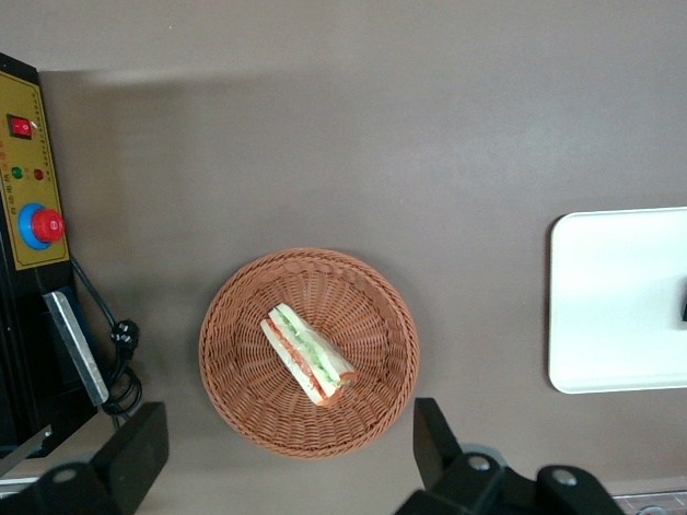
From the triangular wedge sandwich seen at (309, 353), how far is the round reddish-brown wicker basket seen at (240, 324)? 127 millimeters or so.
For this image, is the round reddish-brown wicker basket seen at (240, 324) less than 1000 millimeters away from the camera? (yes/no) yes
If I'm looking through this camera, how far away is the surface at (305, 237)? 598 millimeters or so.
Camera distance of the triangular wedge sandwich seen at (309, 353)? About 528 millimeters.
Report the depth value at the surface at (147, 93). I'd estimate 576 millimeters.
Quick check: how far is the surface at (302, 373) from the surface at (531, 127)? I get 447 millimeters.
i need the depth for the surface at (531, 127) Estimated at 577 millimeters.
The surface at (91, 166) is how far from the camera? It's 588 millimeters away.
